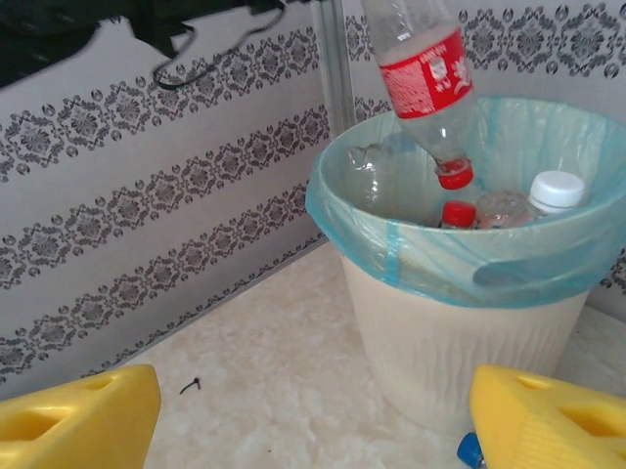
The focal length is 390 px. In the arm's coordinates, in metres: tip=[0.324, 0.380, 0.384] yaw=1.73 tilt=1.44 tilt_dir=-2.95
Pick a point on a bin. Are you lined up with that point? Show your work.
Bin: pixel (448, 302)
Going straight down, the gripper lands: below the picture
Gap right in the picture ≈ 0.077 m
Gap up in the picture ≈ 0.153 m
Picture right, in the arm's axes = (cos(yaw), sin(yaw)) = (cos(1.73), sin(1.73)) = (-0.159, 0.987)
Picture up, in the arm's axes = (-sin(yaw), cos(yaw)) = (-0.987, -0.159)
Move = gap right · picture right + gap up · picture up = 0.077 · (-0.159, 0.987) + 0.153 · (-0.987, -0.159) = (-0.163, 0.052) m
Target = tip + move = (0.324, 0.380) + (-0.163, 0.052) = (0.161, 0.432) m
Length of the move = √((-0.163)² + 0.052²) = 0.171 m
Lined up (within 0.02 m)? 0.171 ≥ 0.02, so no
